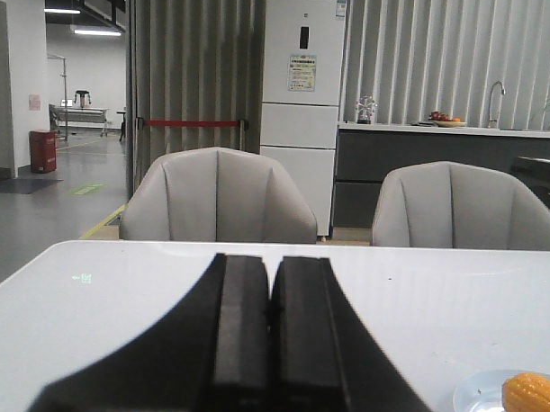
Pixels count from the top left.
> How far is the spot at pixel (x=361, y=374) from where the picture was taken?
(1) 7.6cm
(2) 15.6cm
(1) 7.6cm
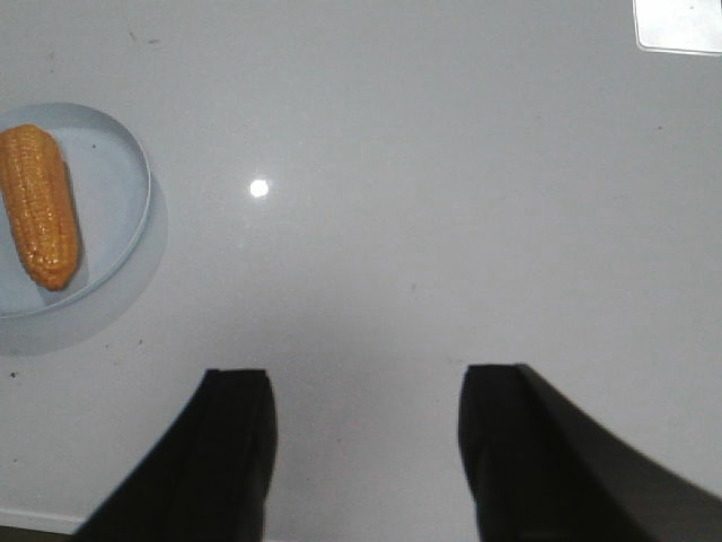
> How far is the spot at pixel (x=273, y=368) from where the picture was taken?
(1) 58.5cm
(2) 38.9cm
(2) 38.9cm
